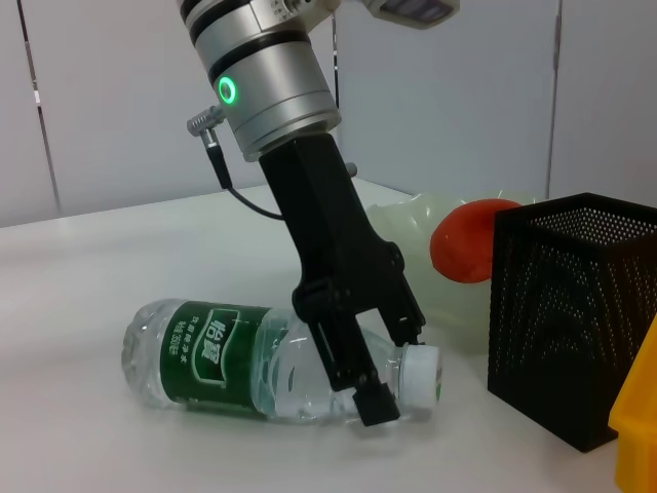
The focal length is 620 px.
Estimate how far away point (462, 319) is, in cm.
45.7
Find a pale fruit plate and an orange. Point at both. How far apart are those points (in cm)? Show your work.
Pale fruit plate: pixel (406, 221), depth ≈ 56.8 cm
Orange: pixel (468, 241), depth ≈ 49.0 cm
Gap across the image ≈ 4.5 cm
Depth gap = 56.8 − 49.0 = 7.8 cm
Total distance = √(gap across the image² + depth gap²) = √(4.5² + 7.8²) = 9.0 cm
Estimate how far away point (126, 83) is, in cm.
80.9
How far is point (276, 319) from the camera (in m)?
0.339
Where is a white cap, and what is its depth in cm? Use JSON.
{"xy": [421, 374], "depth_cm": 31.6}
